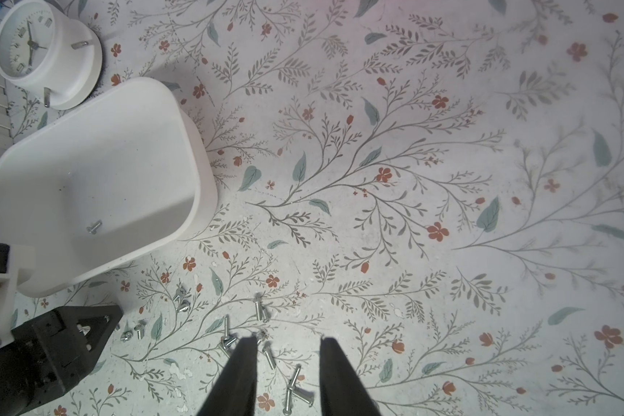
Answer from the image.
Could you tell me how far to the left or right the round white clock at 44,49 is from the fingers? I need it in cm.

left by 30.1 cm

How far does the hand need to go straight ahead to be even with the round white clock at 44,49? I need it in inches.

approximately 11.3 in

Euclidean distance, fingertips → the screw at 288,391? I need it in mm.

approximately 213 mm

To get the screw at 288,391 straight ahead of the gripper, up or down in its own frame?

down

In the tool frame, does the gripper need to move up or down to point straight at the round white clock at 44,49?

up

